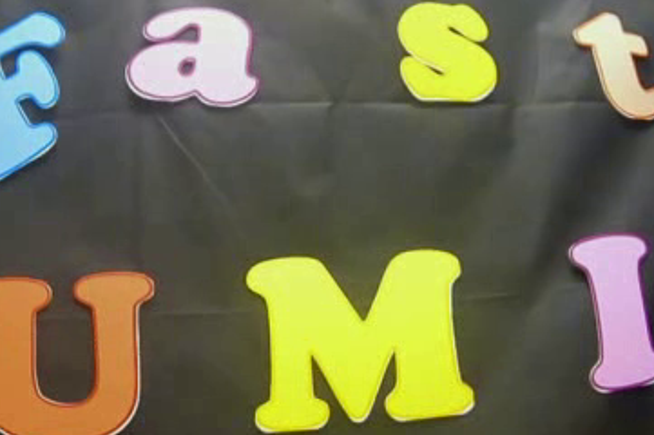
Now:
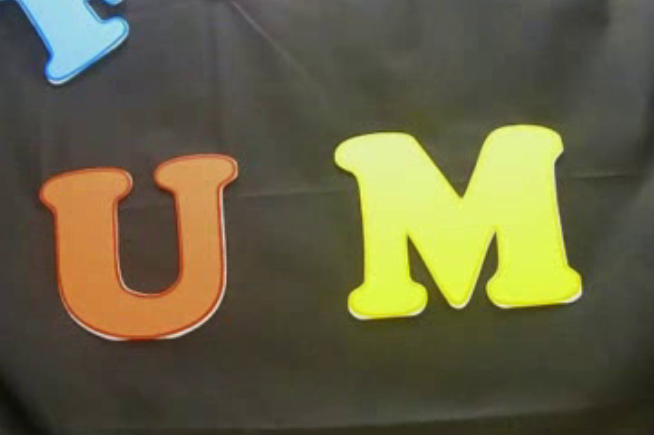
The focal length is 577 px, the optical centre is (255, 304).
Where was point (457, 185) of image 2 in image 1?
[360, 309]
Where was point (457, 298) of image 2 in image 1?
[357, 413]
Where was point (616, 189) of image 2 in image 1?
[509, 308]
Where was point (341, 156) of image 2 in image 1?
[252, 280]
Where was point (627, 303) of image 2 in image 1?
[517, 411]
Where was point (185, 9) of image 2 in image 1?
[113, 121]
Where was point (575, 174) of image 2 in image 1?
[470, 296]
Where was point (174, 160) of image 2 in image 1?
[93, 275]
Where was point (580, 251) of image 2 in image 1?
[472, 367]
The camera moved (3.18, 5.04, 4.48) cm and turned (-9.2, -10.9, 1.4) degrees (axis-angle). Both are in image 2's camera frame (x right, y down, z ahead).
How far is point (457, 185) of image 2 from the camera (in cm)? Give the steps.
Match in image 1: (360, 309)
Lens distortion: too large to triangulate
Depth by eye: about 75.4 cm
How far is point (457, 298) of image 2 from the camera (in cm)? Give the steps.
Match in image 1: (357, 413)
Lens distortion: too large to triangulate
Depth by eye: about 77.2 cm
